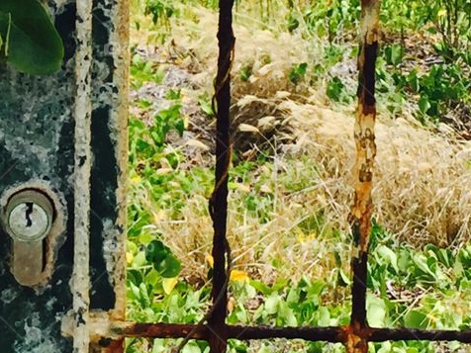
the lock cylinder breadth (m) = 0.015
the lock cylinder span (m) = 0.034
